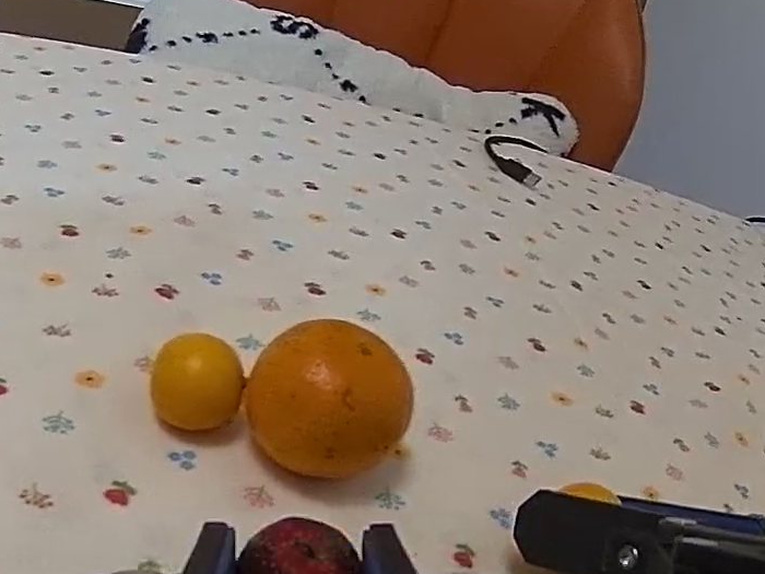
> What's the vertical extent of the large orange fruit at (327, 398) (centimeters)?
3.5
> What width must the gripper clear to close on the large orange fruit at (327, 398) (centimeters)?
4.2
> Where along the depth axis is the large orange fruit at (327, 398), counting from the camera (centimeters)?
19.5
